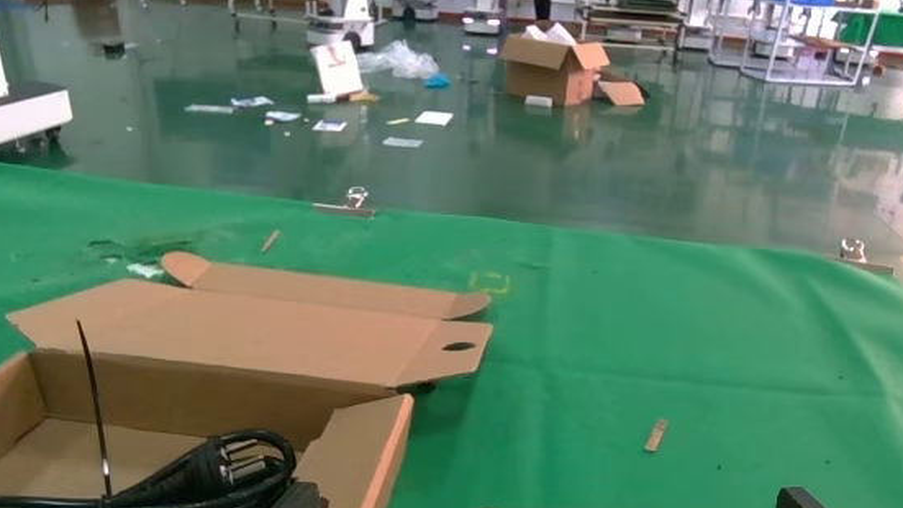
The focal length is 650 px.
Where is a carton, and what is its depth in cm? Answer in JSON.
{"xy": [544, 68], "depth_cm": 409.4}
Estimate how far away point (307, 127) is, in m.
3.450
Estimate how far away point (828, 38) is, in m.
4.947
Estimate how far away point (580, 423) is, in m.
0.450
